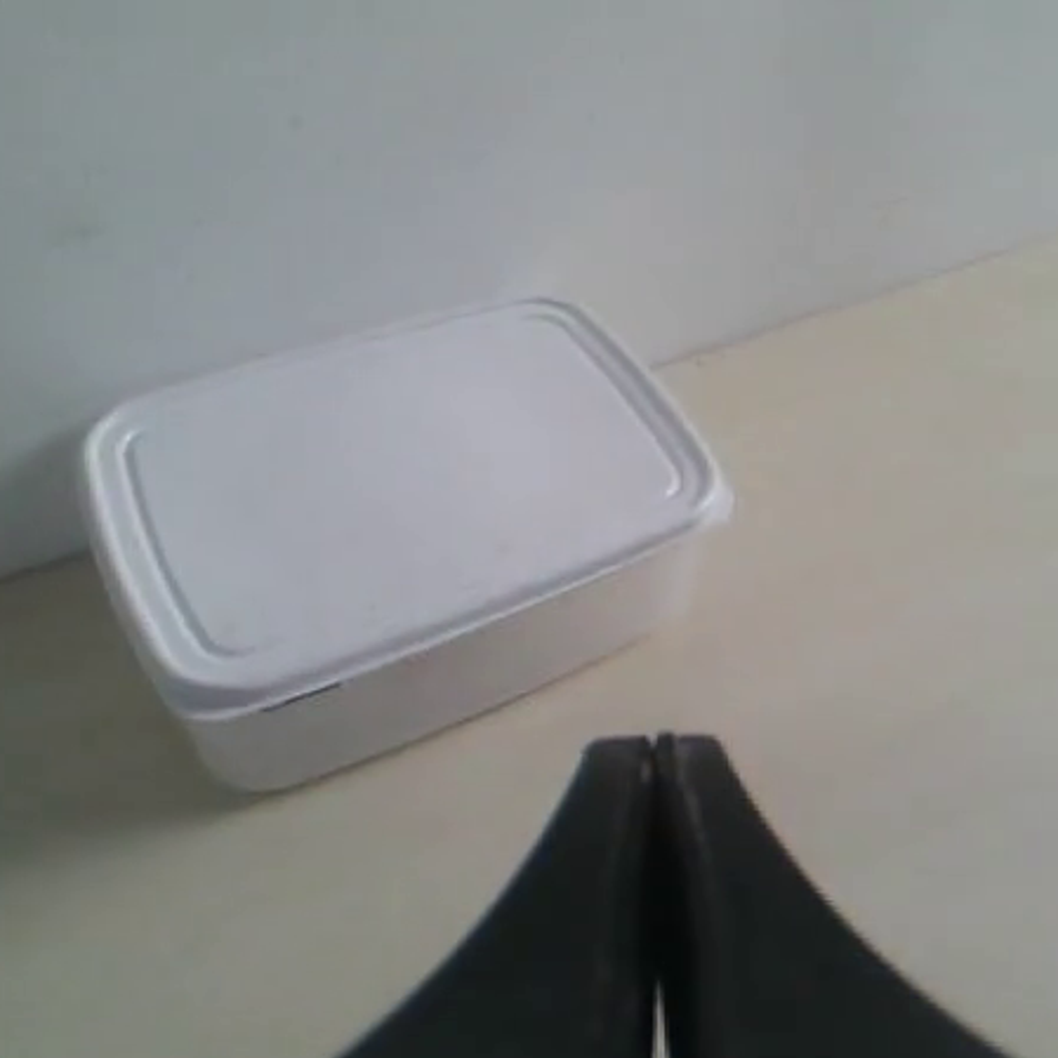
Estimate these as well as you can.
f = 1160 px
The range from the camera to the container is 36.4 cm.
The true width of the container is 18.9 cm.
